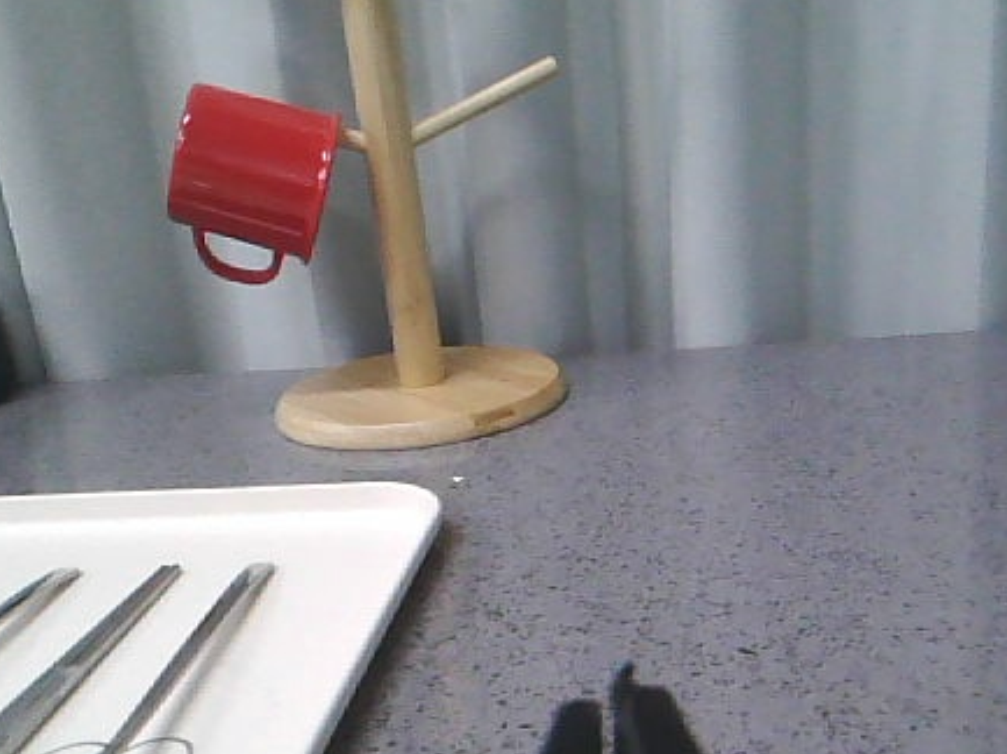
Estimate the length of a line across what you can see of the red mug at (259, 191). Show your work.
Actual size ≈ 6.6 cm
Edge pixels: (173, 171), (322, 206)
Size in the image = sqrt((322 - 173)^2 + (206 - 171)^2) = 153 px
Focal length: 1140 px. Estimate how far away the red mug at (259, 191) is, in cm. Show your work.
Distance = focal length * actual size / size in the image = 1140 * 6.6 / 153 = 49.2 cm
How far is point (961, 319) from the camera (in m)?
0.660
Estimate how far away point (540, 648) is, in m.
0.353
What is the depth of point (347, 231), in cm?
67.5
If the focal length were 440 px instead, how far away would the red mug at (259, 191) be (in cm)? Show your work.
Distance = focal length * actual size / size in the image = 440 * 6.6 / 153 = 19.0 cm
